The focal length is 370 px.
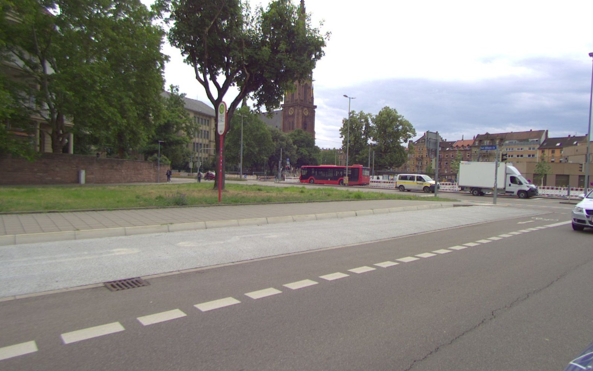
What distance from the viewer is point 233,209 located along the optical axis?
1206 cm

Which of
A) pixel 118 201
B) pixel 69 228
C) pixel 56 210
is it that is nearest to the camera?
pixel 69 228

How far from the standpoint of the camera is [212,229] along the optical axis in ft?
31.0

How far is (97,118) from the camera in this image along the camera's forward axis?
26243 mm

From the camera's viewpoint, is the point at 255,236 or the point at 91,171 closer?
the point at 255,236

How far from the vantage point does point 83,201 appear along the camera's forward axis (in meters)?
11.5

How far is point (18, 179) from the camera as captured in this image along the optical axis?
82.1 ft

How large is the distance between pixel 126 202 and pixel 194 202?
219 cm

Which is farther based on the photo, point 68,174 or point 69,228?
point 68,174

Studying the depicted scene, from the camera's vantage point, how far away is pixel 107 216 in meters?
9.36

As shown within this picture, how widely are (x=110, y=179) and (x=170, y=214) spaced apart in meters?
27.0

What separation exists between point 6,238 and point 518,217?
627 inches

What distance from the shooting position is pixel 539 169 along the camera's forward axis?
162ft

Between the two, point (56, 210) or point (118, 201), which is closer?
point (56, 210)

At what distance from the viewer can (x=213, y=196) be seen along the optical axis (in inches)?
583

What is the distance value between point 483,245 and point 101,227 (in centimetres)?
876

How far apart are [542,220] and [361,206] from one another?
655cm

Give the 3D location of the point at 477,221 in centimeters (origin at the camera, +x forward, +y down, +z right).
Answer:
(1299, 121, 633)

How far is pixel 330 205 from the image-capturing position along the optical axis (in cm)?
1478

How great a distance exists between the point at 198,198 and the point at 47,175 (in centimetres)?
1984

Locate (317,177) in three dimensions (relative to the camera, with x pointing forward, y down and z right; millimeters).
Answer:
(57613, -1200, 3267)

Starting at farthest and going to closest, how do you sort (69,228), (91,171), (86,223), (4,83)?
(91,171) > (4,83) > (86,223) > (69,228)

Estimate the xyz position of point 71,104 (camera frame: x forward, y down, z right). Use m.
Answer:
(25.59, -5.55, -16.00)
